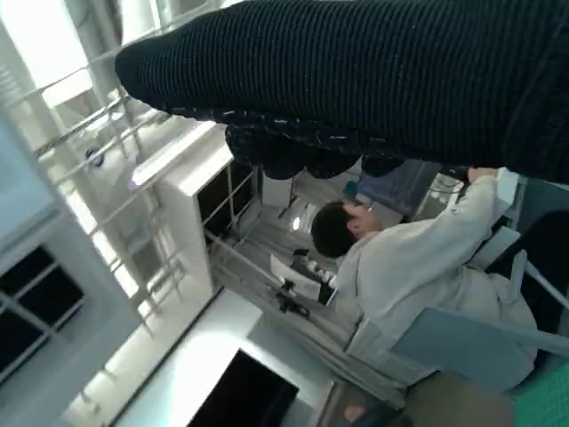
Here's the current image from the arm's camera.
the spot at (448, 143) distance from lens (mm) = 61
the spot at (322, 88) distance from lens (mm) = 66
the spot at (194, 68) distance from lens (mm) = 77
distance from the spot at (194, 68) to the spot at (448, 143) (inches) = 2
